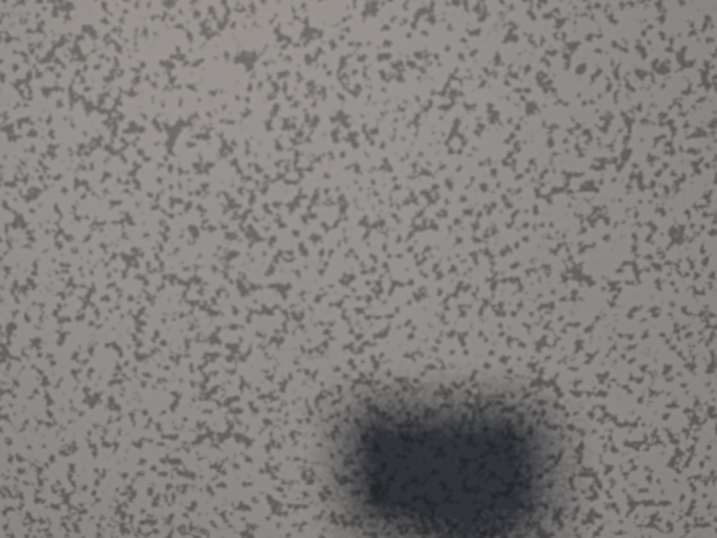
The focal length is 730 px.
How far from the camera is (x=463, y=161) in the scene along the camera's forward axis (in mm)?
137

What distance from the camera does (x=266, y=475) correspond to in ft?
0.47

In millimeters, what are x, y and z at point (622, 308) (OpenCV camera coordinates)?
(50, 8, 142)

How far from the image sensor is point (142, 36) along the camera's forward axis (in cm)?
13.0

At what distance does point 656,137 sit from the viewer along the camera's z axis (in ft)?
0.45

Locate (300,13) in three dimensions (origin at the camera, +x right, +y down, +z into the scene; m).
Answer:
(-0.010, -0.045, 0.131)

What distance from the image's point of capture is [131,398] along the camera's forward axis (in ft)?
0.46

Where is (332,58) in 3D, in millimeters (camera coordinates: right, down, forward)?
(-5, -38, 133)

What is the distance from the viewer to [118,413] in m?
0.14

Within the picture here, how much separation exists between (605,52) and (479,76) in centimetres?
2.3

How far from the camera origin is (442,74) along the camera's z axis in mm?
134

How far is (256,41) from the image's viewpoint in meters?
0.13

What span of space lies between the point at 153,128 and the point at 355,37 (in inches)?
1.57

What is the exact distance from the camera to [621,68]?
13.6cm
